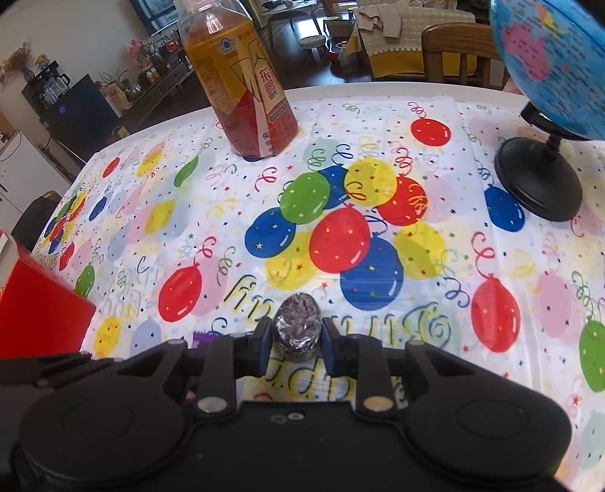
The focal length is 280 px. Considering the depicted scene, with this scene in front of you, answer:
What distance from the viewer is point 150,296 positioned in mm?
228

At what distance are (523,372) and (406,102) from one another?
0.290 metres

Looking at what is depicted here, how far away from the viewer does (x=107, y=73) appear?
1.855 meters

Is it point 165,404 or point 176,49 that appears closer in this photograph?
point 165,404

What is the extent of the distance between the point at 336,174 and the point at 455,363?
0.195 m

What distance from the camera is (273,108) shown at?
9.42 inches

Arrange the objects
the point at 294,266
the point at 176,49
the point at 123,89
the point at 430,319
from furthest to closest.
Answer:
the point at 176,49
the point at 123,89
the point at 294,266
the point at 430,319

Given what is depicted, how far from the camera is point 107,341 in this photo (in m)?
0.217

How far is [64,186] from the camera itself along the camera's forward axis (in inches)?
58.75

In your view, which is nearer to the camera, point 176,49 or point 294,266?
point 294,266

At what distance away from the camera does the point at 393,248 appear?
18.7 cm

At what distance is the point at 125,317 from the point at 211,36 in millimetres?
256

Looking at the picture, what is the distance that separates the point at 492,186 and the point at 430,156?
63mm

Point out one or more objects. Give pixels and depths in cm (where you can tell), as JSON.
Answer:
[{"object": "tall orange drink bottle", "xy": [246, 95], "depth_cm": 21.4}, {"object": "foil-wrapped chocolate ball", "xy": [297, 326], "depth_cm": 13.5}, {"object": "red box", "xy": [38, 303]}, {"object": "blue globe", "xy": [548, 57]}]

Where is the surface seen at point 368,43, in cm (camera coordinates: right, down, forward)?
(41.0, -122.6, 123.2)

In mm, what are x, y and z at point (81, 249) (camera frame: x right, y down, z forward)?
(-301, -11, 310)

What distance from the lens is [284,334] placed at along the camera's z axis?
13.3 centimetres

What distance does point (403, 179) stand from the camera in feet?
0.707
